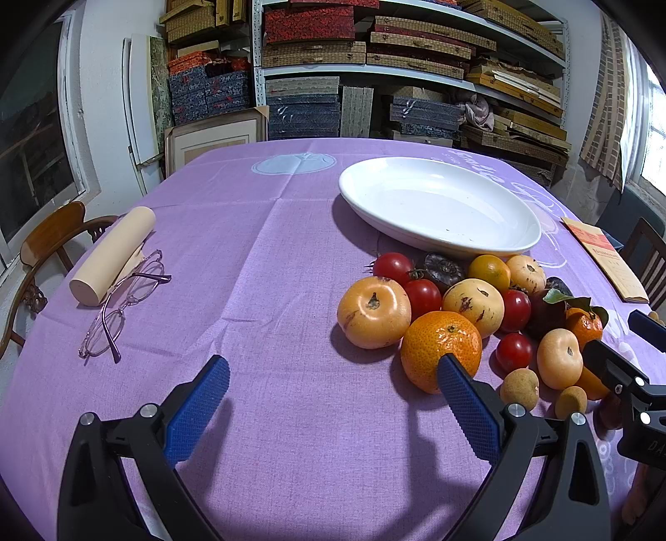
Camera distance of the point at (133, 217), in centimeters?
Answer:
24.0
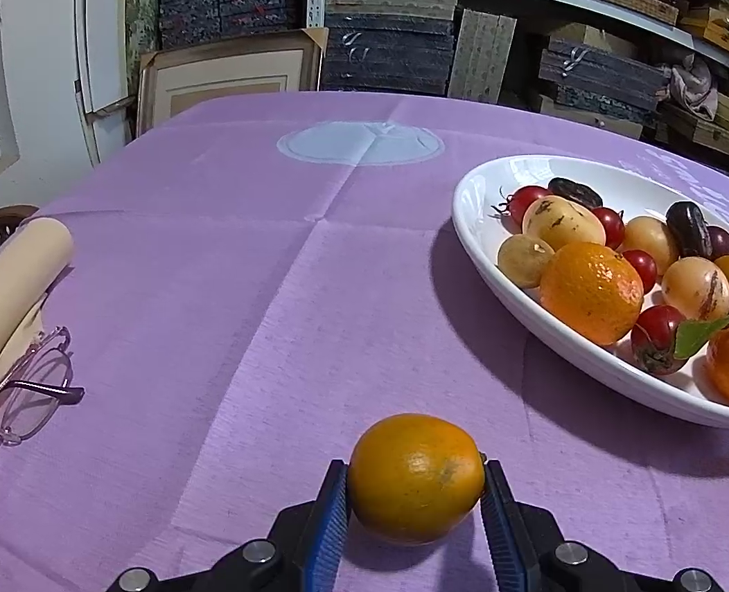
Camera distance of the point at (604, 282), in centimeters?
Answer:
15.4
